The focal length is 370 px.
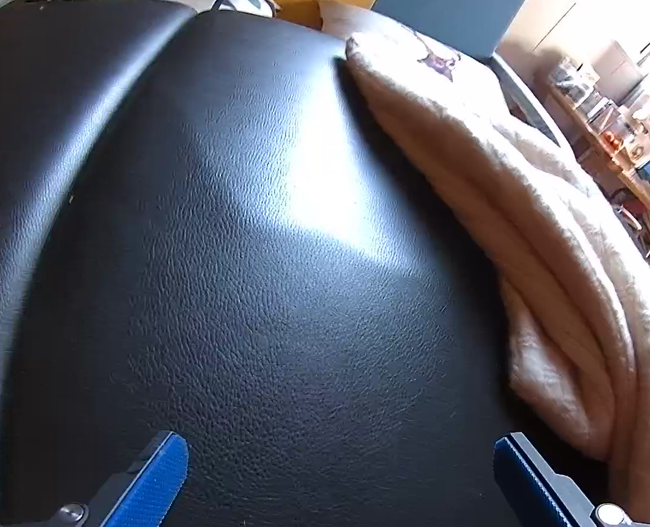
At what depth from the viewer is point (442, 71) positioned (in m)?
0.722

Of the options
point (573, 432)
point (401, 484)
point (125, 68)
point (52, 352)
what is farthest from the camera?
point (125, 68)

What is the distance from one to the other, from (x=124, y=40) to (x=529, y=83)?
4.813 feet

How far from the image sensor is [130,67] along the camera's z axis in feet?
0.766

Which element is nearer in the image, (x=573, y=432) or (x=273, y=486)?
(x=273, y=486)

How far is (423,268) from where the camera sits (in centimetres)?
22.5

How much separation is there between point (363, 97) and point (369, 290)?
0.215 m

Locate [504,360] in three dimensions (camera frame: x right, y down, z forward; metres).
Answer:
(0.114, 0.059, 0.211)

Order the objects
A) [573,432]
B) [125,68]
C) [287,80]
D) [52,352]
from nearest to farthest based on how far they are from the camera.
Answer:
[52,352], [573,432], [125,68], [287,80]

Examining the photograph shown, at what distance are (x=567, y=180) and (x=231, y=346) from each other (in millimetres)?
312

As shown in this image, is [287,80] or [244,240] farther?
[287,80]

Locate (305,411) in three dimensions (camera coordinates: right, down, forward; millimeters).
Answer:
(-9, 62, 148)

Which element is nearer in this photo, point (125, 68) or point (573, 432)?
point (573, 432)

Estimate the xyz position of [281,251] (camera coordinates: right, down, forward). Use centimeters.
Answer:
(-2.2, -0.6, 19.0)

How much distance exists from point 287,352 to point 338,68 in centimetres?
30.3

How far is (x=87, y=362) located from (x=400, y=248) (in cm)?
18.2

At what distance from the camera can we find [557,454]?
18.7 centimetres

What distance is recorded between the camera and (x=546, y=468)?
2.91 inches

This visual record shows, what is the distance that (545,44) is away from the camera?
1.066 metres

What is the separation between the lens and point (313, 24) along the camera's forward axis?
772 millimetres

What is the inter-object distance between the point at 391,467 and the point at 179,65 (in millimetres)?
314

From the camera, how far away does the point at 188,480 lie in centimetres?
11.6

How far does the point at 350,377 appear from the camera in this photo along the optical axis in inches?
6.52
